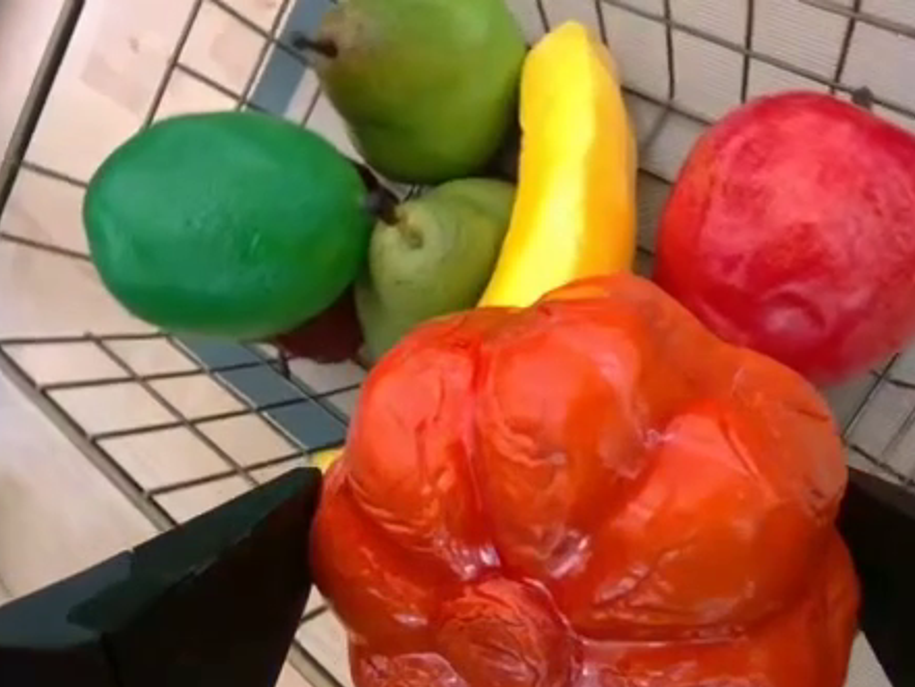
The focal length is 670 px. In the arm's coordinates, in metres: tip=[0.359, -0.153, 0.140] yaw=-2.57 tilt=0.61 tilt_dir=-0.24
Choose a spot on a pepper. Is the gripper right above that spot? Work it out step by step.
Pepper: pixel (594, 509)
Spot straight below the gripper: (567, 492)
Gap right in the image: about 0.013 m
Gap up in the image: about 0.001 m
Image right, in the arm's axes = (cos(yaw), sin(yaw)) = (cos(-2.57), sin(-2.57)) = (-0.841, -0.541)
Image up, in the arm's axes = (-sin(yaw), cos(yaw)) = (0.541, -0.841)
Move = gap right * image right + gap up * image up = 0.013 * (-0.841, -0.541) + 0.001 * (0.541, -0.841) = (-0.010, -0.008) m
New position = tip + move = (0.359, -0.153) + (-0.010, -0.008) = (0.349, -0.161) m
Distance to move = sqrt((-0.010)^2 + (-0.008)^2) = 0.013 m
Lined up (within 0.02 m)? 0.013 < 0.02, so yes
